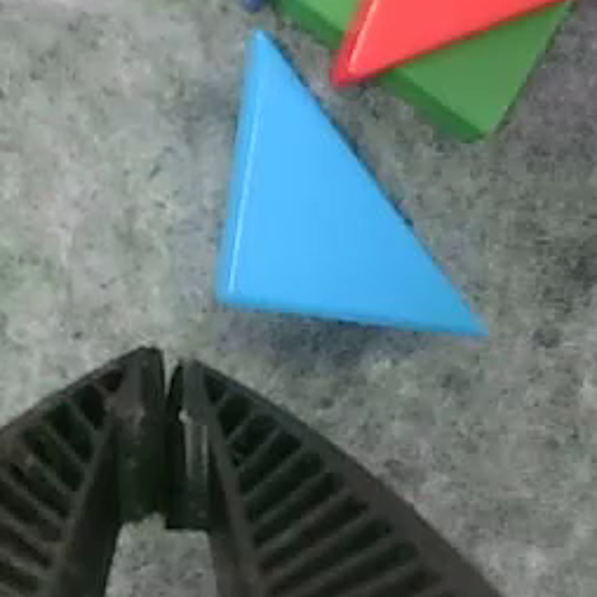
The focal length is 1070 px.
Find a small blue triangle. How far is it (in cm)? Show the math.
Position in the image: (316, 243)
Opposite edges: (219, 295), (372, 181)
Size in pixels = sqrt((372 - 219)**2 + (295 - 181)**2) = 191 px
True size ~ 2.4 cm
Depth = focal length * true size / size in pixels = 1070 * 2.4 / 191 = 13.4 cm
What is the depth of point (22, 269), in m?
0.137
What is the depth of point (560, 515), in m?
0.149
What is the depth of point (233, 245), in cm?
13.5
